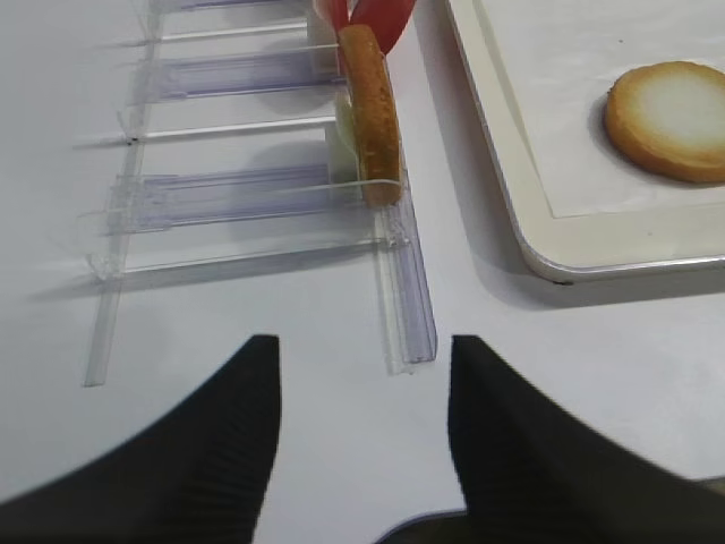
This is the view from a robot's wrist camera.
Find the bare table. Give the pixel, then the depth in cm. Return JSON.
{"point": [228, 329], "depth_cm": 30.6}
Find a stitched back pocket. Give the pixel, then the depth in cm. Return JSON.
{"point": null, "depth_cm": null}
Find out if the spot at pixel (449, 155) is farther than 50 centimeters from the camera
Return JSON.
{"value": false}
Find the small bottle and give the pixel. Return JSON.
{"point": null}
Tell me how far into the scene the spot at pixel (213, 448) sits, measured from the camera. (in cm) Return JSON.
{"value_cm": 7.3}
